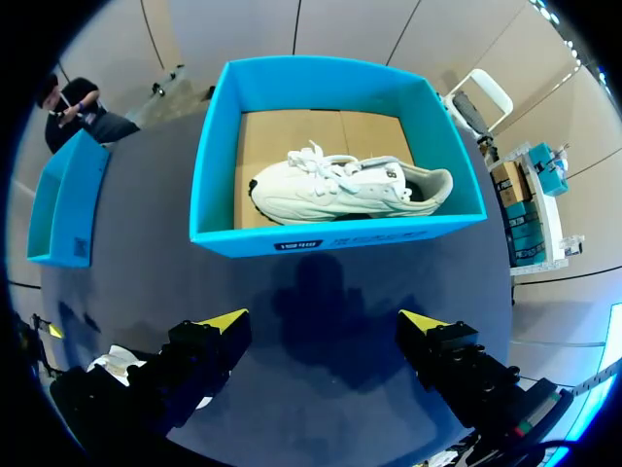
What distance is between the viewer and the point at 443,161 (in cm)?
30.1

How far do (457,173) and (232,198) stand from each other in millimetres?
370

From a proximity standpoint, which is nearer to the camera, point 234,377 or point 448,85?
point 234,377

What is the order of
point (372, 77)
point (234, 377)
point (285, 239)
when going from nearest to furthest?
point (285, 239)
point (234, 377)
point (372, 77)

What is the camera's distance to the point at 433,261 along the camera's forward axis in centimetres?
35.4

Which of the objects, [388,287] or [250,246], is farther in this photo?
[388,287]

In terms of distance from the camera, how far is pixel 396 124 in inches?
15.73

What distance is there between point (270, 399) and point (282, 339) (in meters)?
0.122

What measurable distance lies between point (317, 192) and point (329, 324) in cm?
20.0

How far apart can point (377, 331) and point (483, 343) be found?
0.324 m

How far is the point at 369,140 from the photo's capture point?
0.377 metres

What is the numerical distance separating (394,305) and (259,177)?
0.295m

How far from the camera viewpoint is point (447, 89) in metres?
1.428

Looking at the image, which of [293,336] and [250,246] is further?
[293,336]

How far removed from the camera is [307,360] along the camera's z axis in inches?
11.25

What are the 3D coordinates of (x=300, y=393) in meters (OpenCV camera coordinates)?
(-0.040, 0.259, 0.271)

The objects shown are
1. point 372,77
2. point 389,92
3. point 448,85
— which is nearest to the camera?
point 372,77

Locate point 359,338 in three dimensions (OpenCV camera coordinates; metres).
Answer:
(0.057, 0.162, 0.306)

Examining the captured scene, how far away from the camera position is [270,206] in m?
0.266

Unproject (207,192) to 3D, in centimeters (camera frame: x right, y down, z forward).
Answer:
(-12.9, -5.2, 19.5)

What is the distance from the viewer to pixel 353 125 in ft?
1.238

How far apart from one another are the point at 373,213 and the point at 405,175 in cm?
9.4

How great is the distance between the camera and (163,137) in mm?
310
